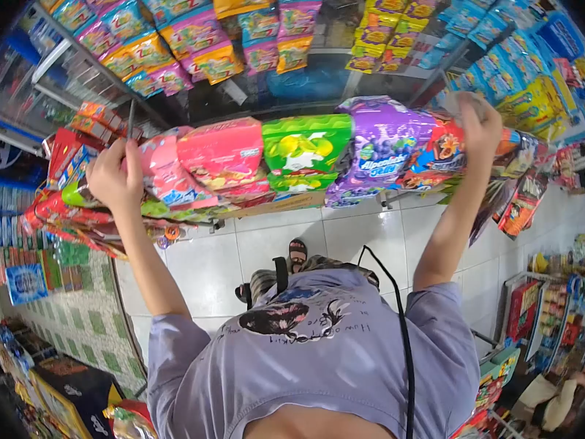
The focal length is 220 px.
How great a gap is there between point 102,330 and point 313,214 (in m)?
2.00

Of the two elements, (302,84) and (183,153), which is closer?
(183,153)

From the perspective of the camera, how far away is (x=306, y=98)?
80.1 centimetres

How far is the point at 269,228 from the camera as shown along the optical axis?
4.160ft

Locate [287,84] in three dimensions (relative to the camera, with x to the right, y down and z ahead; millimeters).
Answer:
(-21, -538, 778)

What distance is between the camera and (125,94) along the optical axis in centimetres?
47.7

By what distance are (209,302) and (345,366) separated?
127.2 cm

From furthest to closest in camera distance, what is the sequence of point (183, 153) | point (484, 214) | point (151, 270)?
point (484, 214) > point (151, 270) > point (183, 153)

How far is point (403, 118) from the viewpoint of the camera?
0.20 m

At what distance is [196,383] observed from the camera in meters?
0.16

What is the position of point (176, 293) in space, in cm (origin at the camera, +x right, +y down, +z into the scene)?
(-18.0, 11.3, 29.8)

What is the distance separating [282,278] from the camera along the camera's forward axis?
434 mm

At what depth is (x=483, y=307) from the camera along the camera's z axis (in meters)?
1.21

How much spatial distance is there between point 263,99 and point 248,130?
0.77 meters

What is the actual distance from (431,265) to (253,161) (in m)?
0.29

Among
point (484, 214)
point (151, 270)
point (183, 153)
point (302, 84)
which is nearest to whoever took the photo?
point (183, 153)

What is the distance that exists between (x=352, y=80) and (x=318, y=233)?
2.685 feet

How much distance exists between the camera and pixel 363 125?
20.8 cm

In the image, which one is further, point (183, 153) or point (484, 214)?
point (484, 214)

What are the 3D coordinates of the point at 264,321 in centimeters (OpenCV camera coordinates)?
(-3.0, 10.7, 21.6)

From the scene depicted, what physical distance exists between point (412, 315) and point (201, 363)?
9.85 inches

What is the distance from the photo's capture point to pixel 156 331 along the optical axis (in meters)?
0.26
